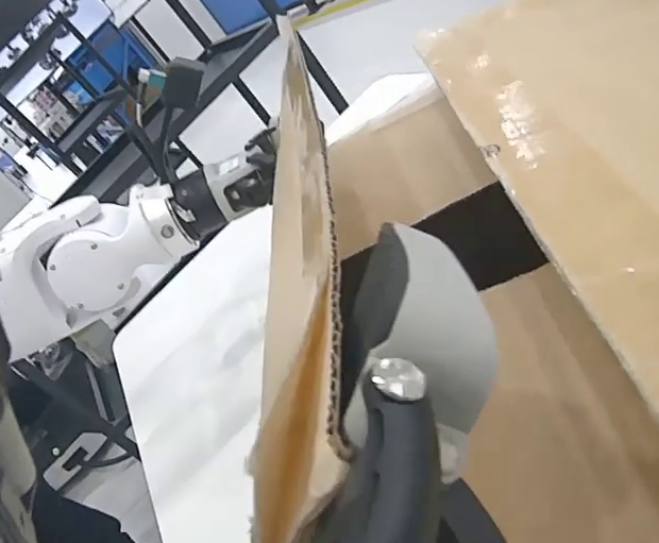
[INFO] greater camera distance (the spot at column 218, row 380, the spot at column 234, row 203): spot at column 218, row 380
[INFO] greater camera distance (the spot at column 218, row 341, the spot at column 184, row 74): spot at column 218, row 341
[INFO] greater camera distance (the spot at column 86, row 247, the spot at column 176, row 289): spot at column 176, row 289
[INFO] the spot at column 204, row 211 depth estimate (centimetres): 42.5
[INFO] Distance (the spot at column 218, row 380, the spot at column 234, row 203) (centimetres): 20.8
